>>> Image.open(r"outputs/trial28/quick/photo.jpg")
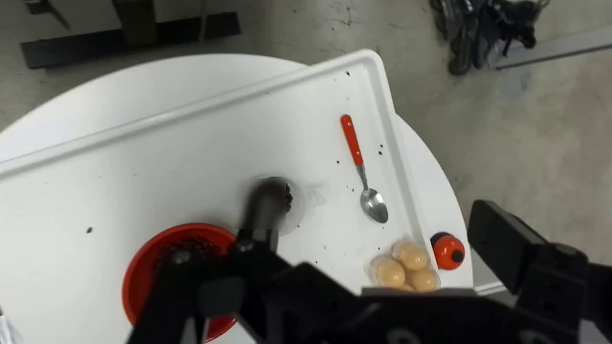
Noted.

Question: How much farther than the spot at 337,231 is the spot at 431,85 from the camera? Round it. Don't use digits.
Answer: Ninety centimetres

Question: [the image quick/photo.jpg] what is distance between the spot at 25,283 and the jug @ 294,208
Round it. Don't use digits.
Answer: Thirty-seven centimetres

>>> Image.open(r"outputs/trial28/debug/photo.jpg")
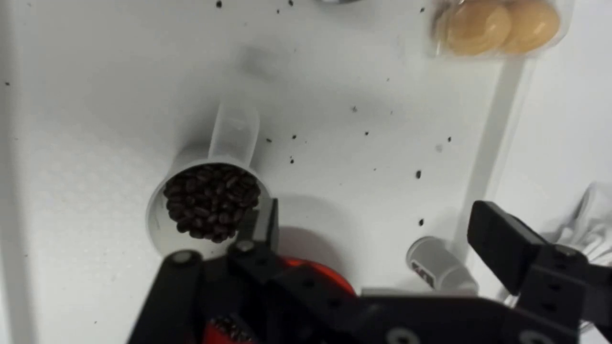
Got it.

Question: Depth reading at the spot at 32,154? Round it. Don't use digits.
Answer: Twenty-seven centimetres

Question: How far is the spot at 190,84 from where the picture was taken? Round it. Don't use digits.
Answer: Twenty-eight centimetres

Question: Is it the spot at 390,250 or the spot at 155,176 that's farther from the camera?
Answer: The spot at 390,250

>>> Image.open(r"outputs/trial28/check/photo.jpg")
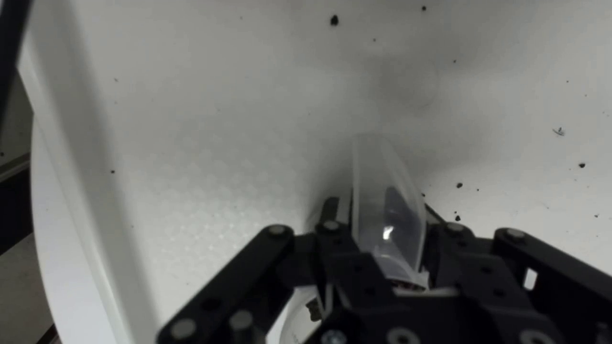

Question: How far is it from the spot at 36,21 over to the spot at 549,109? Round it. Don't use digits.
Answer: Twenty-eight centimetres

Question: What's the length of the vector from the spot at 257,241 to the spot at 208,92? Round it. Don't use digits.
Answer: Eleven centimetres

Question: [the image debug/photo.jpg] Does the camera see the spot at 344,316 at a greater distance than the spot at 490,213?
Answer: No

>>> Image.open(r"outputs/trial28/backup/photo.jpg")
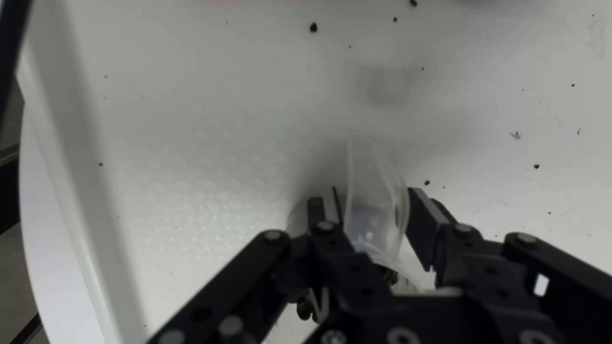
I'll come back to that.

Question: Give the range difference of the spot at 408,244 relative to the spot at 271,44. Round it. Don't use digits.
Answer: Five centimetres

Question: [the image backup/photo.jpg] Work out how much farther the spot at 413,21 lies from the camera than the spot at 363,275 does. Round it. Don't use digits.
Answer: Eleven centimetres

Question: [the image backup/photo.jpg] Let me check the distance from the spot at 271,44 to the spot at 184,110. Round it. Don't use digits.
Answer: Seven centimetres

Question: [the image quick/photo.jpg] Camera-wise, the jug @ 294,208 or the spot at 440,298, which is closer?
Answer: The spot at 440,298

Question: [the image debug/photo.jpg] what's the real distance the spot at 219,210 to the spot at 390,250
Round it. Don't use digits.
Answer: Twenty-one centimetres

